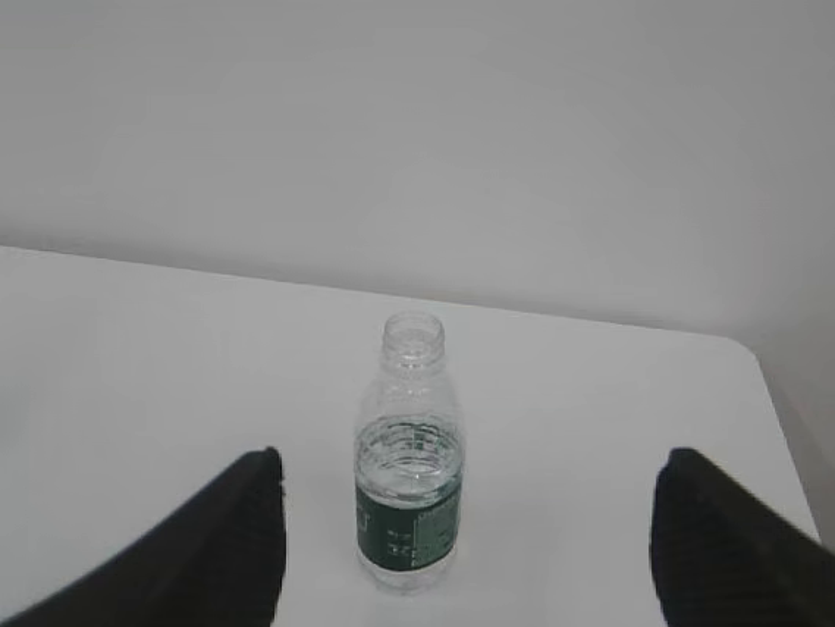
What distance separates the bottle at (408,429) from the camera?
36.2 cm
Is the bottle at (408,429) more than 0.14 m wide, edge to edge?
No
